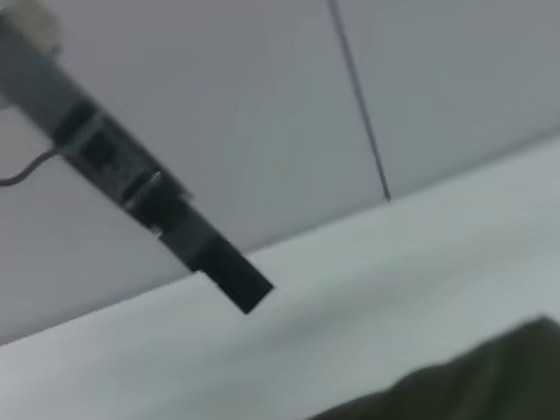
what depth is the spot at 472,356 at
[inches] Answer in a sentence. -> The estimated depth of the spot at 472,356 from the camera is 22.6 in.
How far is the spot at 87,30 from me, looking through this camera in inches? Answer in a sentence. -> From where the picture was taken, the spot at 87,30 is about 31.4 in away.
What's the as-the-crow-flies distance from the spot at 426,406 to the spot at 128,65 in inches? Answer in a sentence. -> The direct distance between the spot at 426,406 and the spot at 128,65 works out to 14.9 in.
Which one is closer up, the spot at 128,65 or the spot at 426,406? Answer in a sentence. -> Between the spot at 128,65 and the spot at 426,406, the one more in the foreground is the spot at 426,406.
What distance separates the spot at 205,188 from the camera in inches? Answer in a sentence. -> The depth of the spot at 205,188 is 33.3 in.
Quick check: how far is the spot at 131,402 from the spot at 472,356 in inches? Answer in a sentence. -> As the crow flies, the spot at 131,402 to the spot at 472,356 is 8.7 in.
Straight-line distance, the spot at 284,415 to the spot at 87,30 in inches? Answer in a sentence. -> The Euclidean distance from the spot at 284,415 to the spot at 87,30 measures 13.2 in.
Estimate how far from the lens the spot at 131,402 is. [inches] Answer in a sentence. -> The depth at the spot at 131,402 is 26.7 in.
